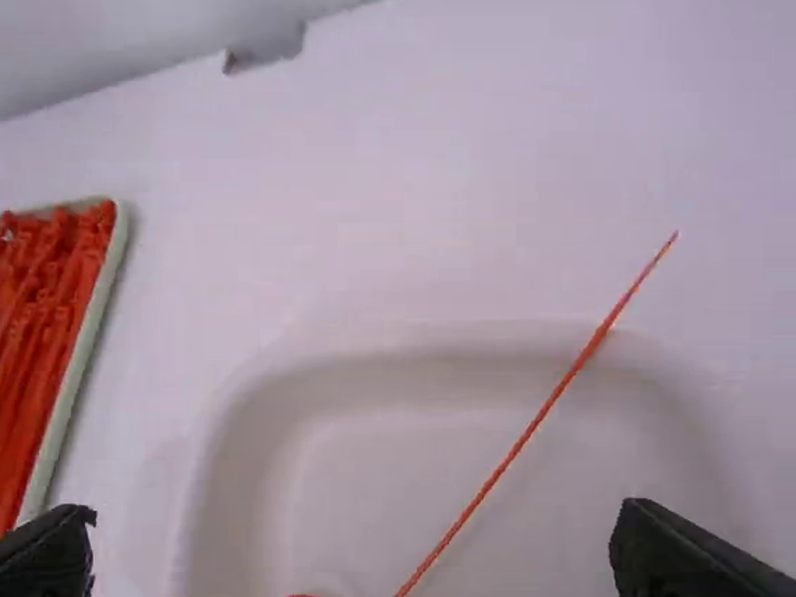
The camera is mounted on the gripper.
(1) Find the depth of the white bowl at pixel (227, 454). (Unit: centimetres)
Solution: 22.6 centimeters.
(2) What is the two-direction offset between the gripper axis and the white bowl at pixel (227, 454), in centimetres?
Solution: Left: 5.2 centimeters; down: 7.1 centimeters.
